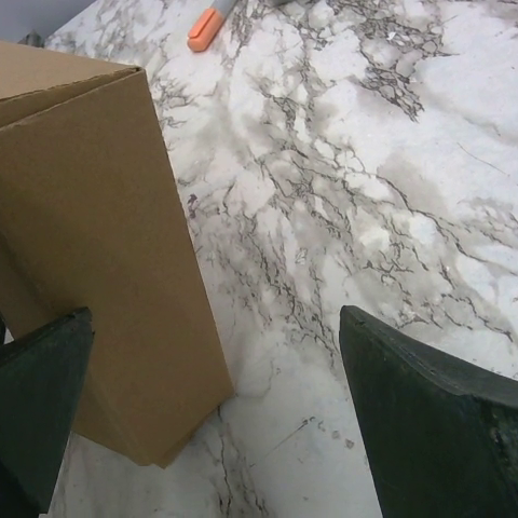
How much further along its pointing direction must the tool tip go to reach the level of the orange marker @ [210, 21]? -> Estimated 39.0 centimeters.
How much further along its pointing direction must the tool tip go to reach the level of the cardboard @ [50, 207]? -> Estimated 1.1 centimeters.
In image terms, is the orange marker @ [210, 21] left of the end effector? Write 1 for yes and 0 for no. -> 1
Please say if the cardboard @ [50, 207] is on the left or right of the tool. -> Hmm, left.
